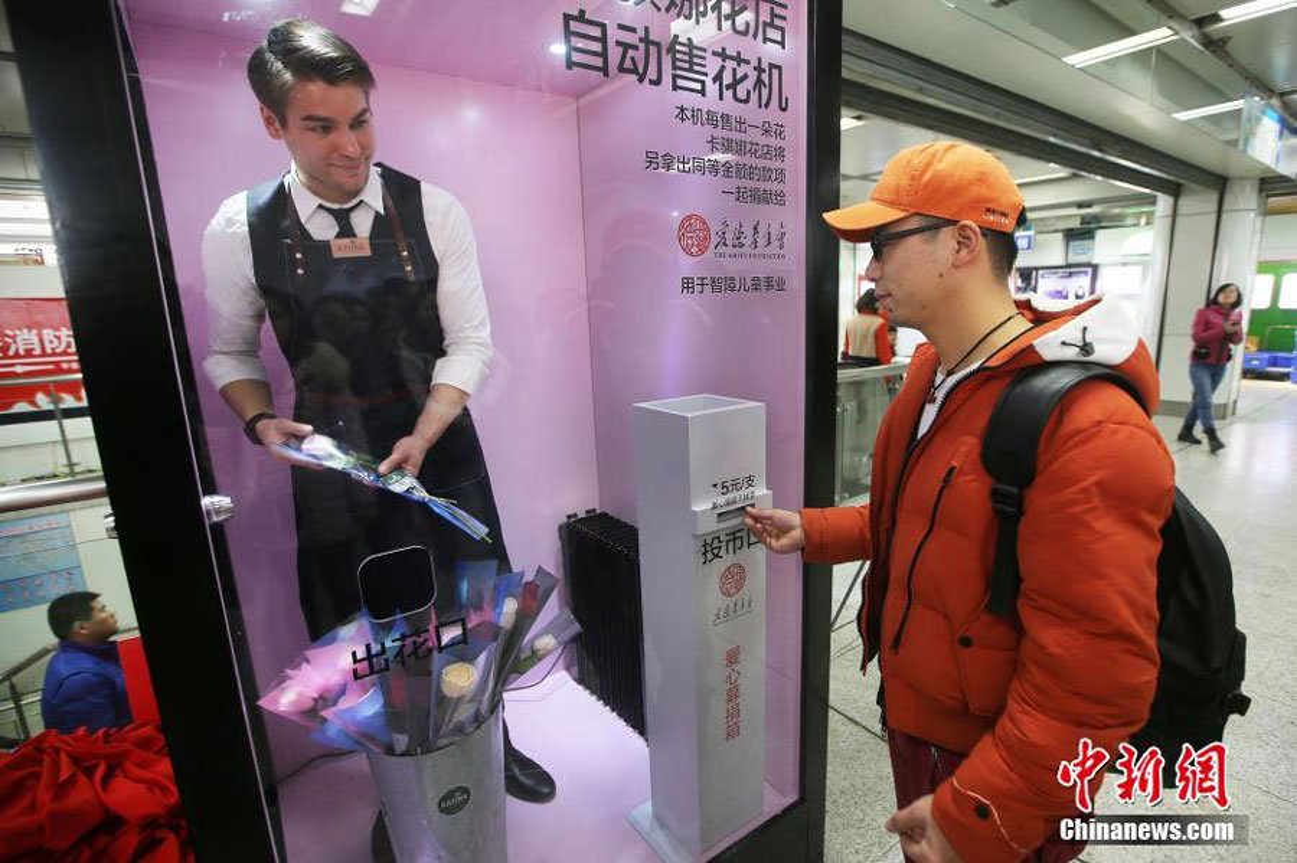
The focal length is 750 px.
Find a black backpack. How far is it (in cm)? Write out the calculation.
Position in the image: (1180, 571)
Endpoints: (1008, 386), (1229, 715)
Size in pixels = sqrt((1229 - 1008)**2 + (715 - 386)**2) = 396 px
True size ~ 48.0 cm
Depth = focal length * true size / size in pixels = 750 * 48.0 / 396 = 90.9 cm
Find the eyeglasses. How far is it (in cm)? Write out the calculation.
Position in the image: (897, 235)
Endpoints: (869, 247), (957, 222)
Size in pixels = sqrt((957 - 869)**2 + (247 - 222)**2) = 91 px
True size ~ 12.0 cm
Depth = focal length * true size / size in pixels = 750 * 12.0 / 91 = 98.9 cm
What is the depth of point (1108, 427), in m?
0.778
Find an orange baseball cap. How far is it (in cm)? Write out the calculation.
Position in the image: (936, 192)
Endpoints: (825, 213), (1012, 179)
Size in pixels = sqrt((1012 - 825)**2 + (213 - 179)**2) = 190 px
True size ~ 23.5 cm
Depth = focal length * true size / size in pixels = 750 * 23.5 / 190 = 92.8 cm
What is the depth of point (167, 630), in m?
0.831
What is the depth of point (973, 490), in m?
0.865
